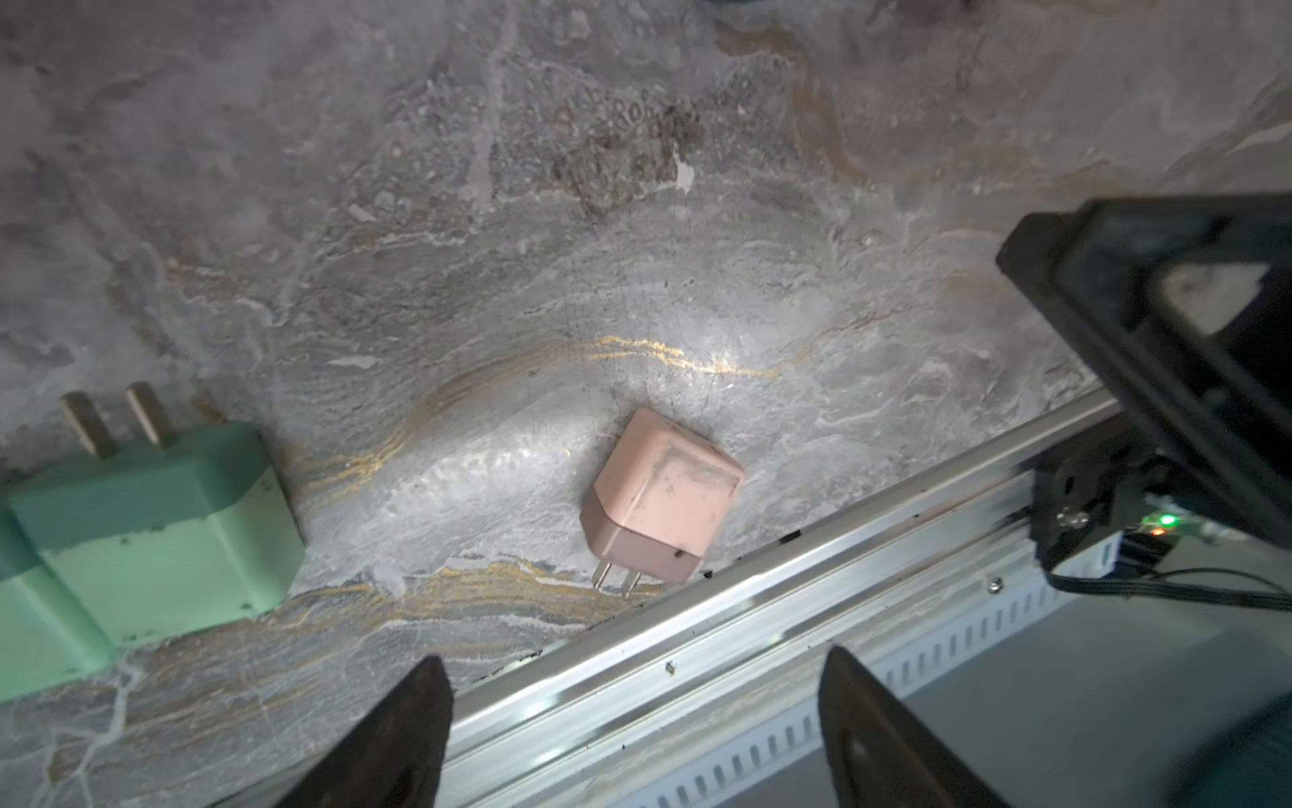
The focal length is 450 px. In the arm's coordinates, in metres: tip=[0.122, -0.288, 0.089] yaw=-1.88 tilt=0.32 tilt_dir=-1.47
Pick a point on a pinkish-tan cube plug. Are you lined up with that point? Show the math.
Pinkish-tan cube plug: pixel (661, 495)
Where the gripper would land: (577, 493)
Offset right in the picture ~ 0.023 m
Offset up in the picture ~ 0.006 m
Picture right, in the arm's axes = (cos(yaw), sin(yaw)) = (cos(-1.88), sin(-1.88)) = (-0.304, -0.953)
Picture up, in the arm's axes = (-sin(yaw), cos(yaw)) = (0.953, -0.304)
Move = offset right * picture right + offset up * picture up = 0.023 * (-0.304, -0.953) + 0.006 * (0.953, -0.304) = (-0.001, -0.024) m
New position = tip + move = (0.122, -0.288) + (-0.001, -0.024) = (0.121, -0.312) m
Distance to move = sqrt((-0.001)**2 + (-0.024)**2) = 0.024 m
Lined up (within 0.02 m)? 0.024 >= 0.02, so no
